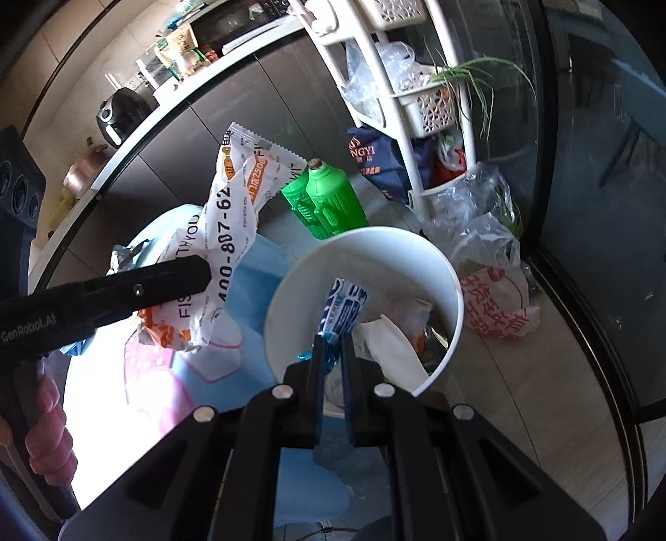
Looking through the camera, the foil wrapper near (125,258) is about 12 inches away.
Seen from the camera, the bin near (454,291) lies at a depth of 8 inches.
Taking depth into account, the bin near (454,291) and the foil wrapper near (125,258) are 17 inches apart.
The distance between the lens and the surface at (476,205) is 21 inches.
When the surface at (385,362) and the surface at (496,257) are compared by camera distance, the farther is the surface at (496,257).
